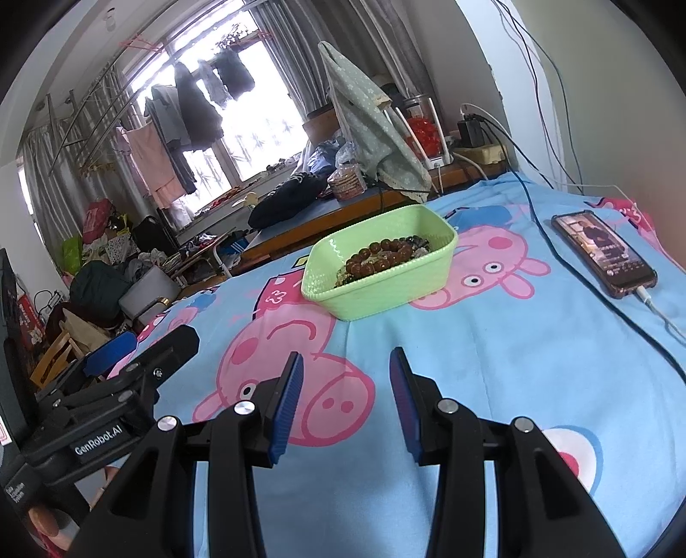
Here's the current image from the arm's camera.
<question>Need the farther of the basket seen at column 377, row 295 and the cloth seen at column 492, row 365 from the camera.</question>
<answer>Depth comparison of the basket seen at column 377, row 295 and the cloth seen at column 492, row 365: the farther is the basket.</answer>
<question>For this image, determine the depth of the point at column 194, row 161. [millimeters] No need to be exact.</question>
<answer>The point at column 194, row 161 lies at roughly 1812 millimeters from the camera.</answer>
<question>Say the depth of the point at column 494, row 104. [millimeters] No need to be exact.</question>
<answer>The point at column 494, row 104 lies at roughly 375 millimeters from the camera.</answer>
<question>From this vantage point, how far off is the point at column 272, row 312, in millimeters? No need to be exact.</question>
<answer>From the lens, the point at column 272, row 312 is about 371 millimeters away.</answer>
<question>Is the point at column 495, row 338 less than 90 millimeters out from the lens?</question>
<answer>no</answer>
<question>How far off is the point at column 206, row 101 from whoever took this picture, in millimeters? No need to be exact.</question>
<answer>Along the camera's viewing axis, the point at column 206, row 101 is 1110 millimeters out.</answer>
